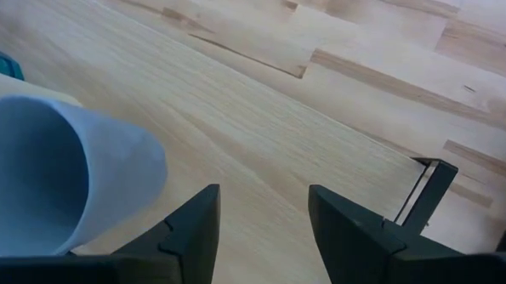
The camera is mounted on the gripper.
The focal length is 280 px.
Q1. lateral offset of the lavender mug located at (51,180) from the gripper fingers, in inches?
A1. 5.7 in left

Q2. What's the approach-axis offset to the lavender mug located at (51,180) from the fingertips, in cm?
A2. 7.3 cm

